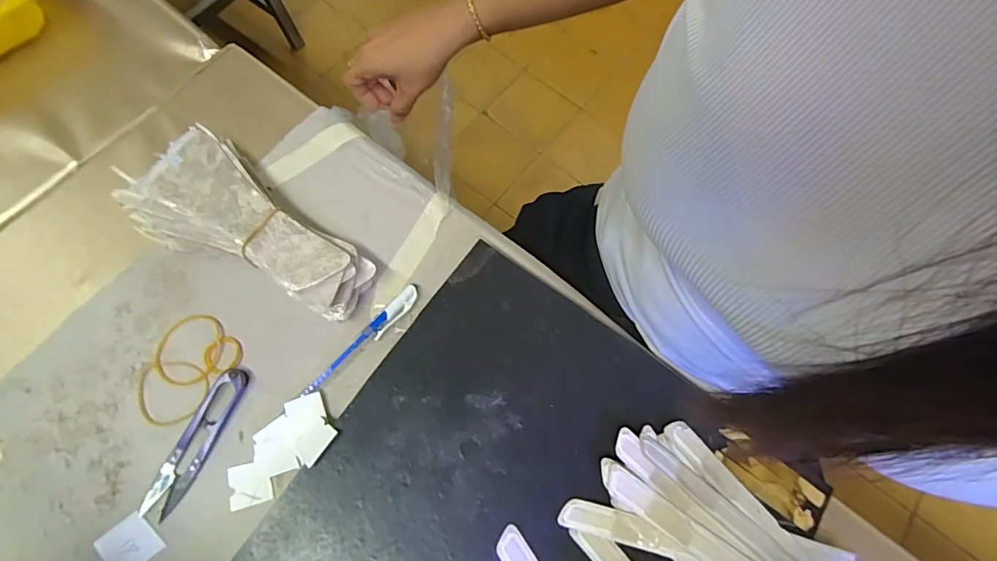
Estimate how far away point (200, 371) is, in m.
0.34
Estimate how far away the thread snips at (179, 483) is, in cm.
32.2
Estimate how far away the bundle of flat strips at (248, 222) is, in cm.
35.0
